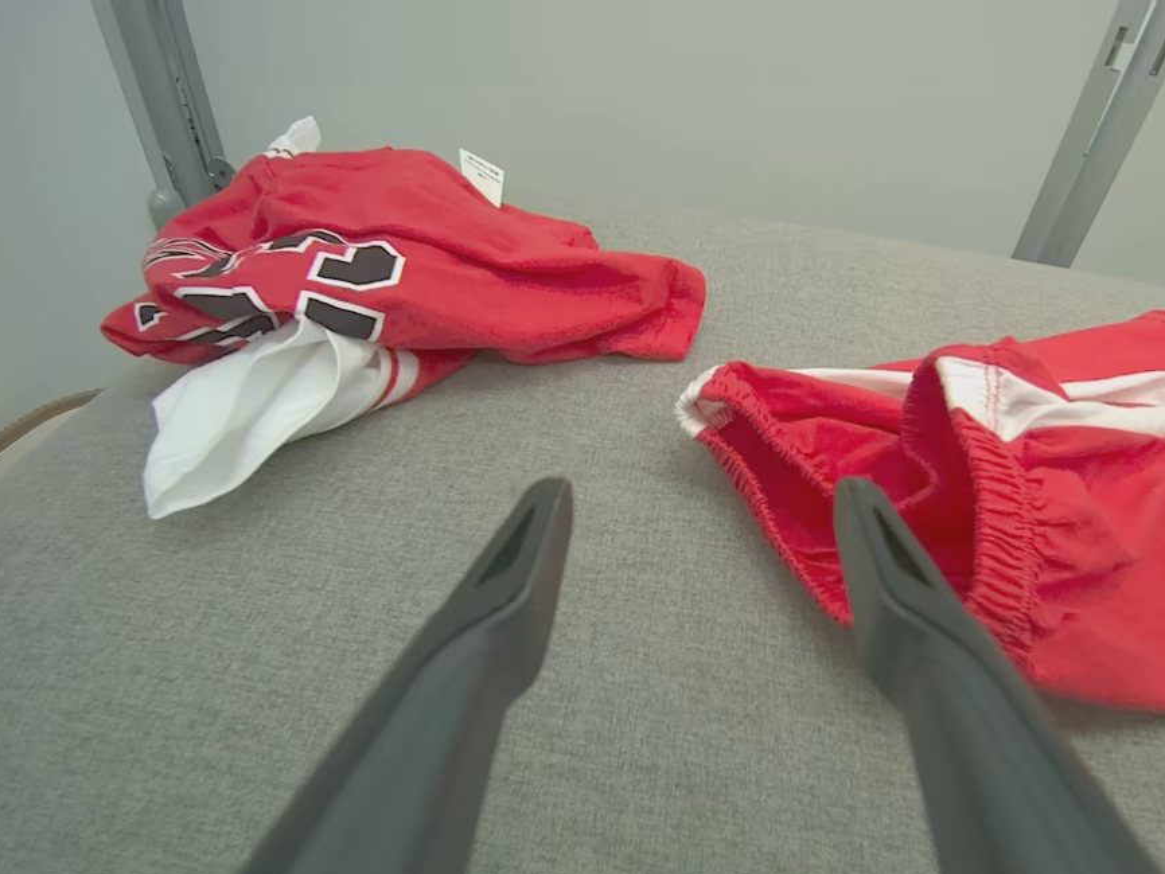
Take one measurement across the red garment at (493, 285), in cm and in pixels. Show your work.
True size: about 25.2 cm
Opposite edges: (161, 236), (699, 316)
Size in the image = sqrt((699 - 161)^2 + (316 - 236)^2) = 544 px
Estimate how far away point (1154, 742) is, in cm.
19.9
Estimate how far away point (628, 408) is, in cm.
28.1
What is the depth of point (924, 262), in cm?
44.1
